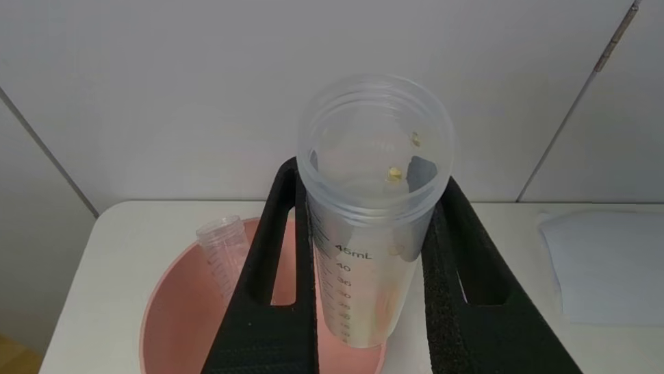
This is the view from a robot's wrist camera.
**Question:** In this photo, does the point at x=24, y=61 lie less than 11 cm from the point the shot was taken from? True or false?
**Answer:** false

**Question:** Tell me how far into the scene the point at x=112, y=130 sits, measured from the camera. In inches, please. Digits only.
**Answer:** 13.0

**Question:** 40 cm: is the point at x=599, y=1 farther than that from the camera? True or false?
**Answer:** false

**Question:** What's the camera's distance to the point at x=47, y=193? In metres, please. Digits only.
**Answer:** 0.399

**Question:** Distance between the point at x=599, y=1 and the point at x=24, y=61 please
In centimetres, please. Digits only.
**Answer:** 35.0

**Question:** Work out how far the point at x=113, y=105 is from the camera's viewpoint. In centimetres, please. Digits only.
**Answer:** 31.0

